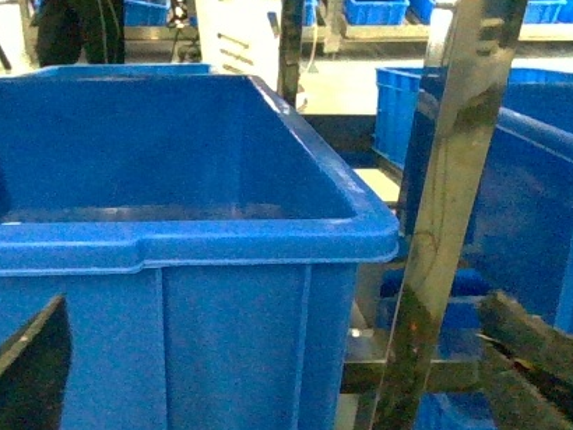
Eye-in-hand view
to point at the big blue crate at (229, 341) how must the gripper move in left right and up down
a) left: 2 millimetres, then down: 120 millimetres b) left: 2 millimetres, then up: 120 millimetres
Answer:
a)
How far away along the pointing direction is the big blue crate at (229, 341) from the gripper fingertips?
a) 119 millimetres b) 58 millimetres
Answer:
a)
